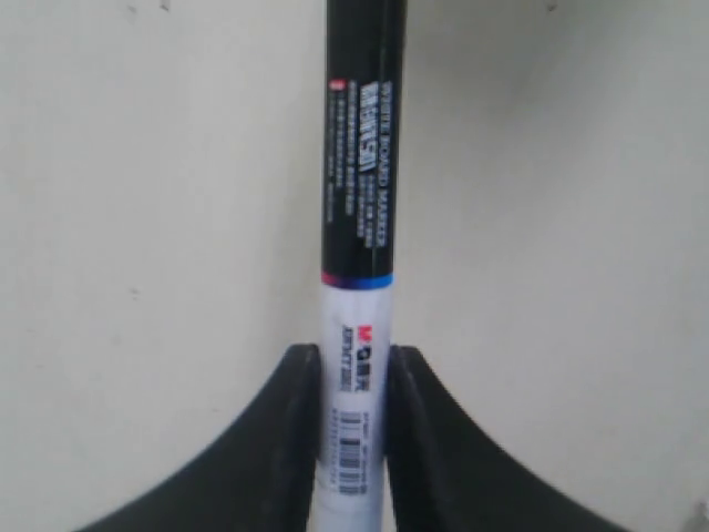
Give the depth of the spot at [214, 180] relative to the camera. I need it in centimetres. approximately 16.1 centimetres
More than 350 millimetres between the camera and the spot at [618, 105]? no
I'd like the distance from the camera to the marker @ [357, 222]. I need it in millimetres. approximately 94 millimetres
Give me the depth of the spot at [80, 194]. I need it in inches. approximately 6.5 inches
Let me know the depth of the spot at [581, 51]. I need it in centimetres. approximately 14.5 centimetres
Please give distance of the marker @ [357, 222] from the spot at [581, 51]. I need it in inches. approximately 3.6 inches
